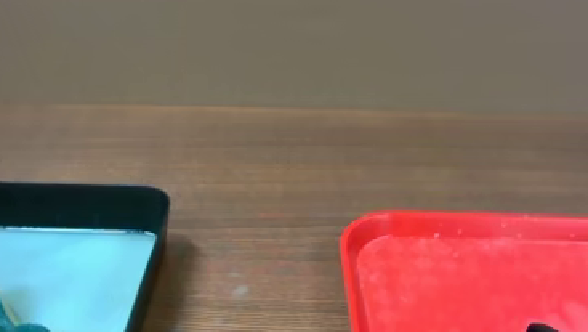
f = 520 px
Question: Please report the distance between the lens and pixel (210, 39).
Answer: 57.7 centimeters

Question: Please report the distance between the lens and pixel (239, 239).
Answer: 39.8 centimeters

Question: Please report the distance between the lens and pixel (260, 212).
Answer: 43.2 centimeters

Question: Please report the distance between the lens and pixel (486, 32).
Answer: 57.8 centimeters

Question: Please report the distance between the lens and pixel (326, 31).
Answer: 57.5 centimeters

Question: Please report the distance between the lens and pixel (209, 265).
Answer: 37.1 centimeters

